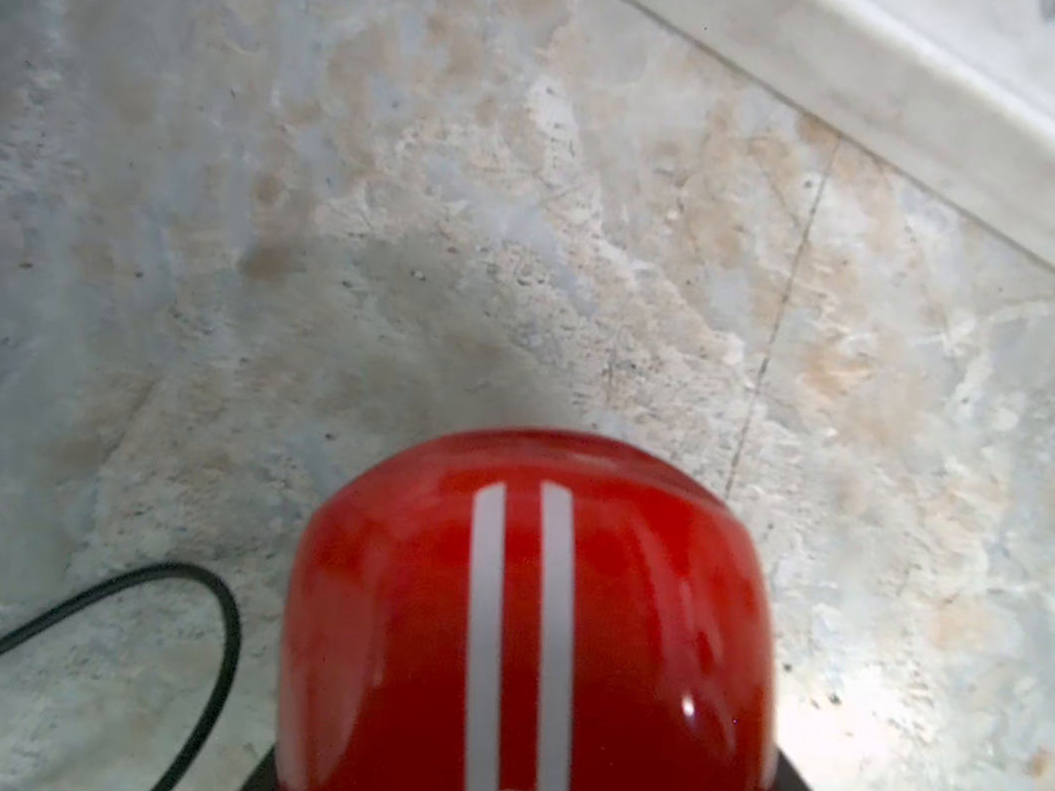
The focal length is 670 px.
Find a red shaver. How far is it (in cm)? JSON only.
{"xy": [524, 650], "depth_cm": 6.5}
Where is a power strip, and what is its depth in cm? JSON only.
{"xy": [1026, 110], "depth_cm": 9.1}
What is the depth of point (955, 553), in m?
0.120
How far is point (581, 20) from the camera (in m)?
0.115
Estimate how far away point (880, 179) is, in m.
0.118
